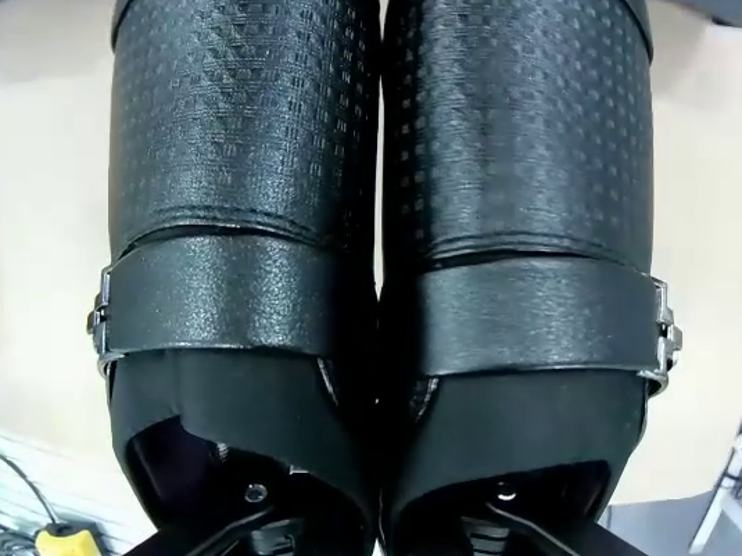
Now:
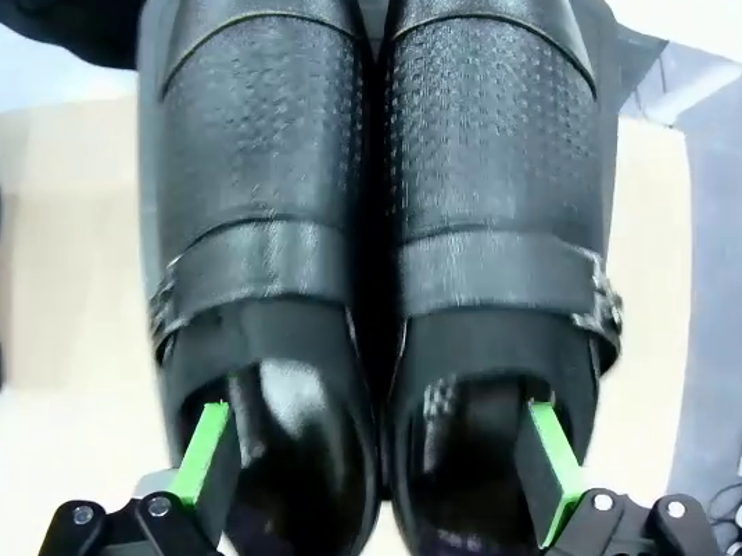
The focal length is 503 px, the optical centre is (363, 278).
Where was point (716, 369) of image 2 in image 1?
out of view
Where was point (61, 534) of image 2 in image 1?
on the gripper
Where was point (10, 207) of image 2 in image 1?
out of view
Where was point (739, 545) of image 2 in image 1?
out of view
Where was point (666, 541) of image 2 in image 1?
on the gripper
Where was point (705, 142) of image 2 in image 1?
out of view
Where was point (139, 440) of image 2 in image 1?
out of view
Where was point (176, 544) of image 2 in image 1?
on the gripper
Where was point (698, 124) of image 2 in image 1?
out of view
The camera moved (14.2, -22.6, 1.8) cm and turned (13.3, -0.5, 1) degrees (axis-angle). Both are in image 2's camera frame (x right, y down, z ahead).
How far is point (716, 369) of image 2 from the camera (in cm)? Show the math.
Same point in image 1: out of view, so can't triangulate
Estimated depth ≈ 116.3 cm
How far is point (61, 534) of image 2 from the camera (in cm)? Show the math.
Same point in image 1: it moves with the camera, so can't triangulate
Estimated depth ≈ 8.6 cm
